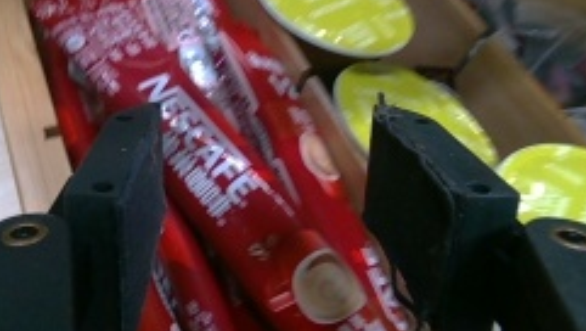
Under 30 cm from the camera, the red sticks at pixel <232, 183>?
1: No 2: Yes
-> 2: Yes
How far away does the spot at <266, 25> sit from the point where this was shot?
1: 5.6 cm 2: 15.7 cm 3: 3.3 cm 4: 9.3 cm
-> 2: 15.7 cm
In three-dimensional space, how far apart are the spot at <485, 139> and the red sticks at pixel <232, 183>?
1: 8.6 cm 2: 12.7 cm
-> 1: 8.6 cm
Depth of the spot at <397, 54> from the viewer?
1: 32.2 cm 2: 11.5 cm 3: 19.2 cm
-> 3: 19.2 cm
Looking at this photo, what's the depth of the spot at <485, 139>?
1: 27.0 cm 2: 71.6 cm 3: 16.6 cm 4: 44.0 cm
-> 3: 16.6 cm
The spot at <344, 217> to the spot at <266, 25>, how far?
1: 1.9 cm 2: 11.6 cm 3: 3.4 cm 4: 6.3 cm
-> 4: 6.3 cm
